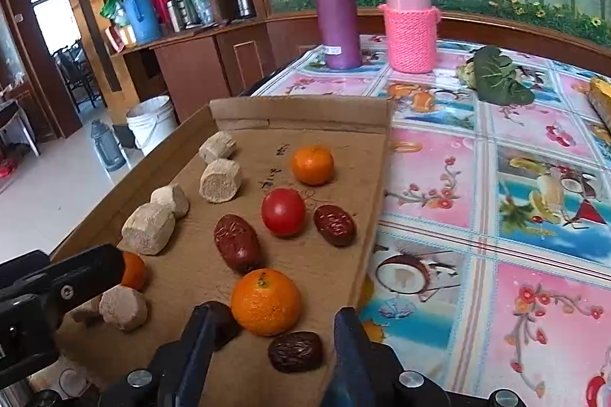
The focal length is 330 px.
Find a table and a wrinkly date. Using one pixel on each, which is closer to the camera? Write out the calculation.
Table: at (548, 191), depth ≈ 20.6 cm
Wrinkly date: at (295, 351), depth ≈ 14.9 cm
Compare the depths: 14.9 < 20.6
Closer to the camera: wrinkly date
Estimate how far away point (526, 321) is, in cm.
14.2
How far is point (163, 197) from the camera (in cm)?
24.8
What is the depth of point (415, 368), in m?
0.145
